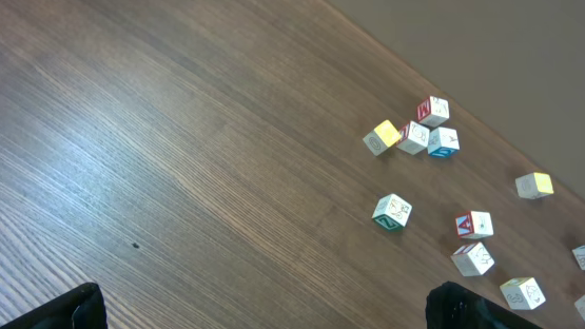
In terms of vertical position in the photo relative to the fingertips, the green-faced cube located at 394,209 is further up.
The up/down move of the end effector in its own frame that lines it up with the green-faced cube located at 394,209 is 137 mm down.
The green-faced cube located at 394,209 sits 343 mm from the gripper's fingertips.
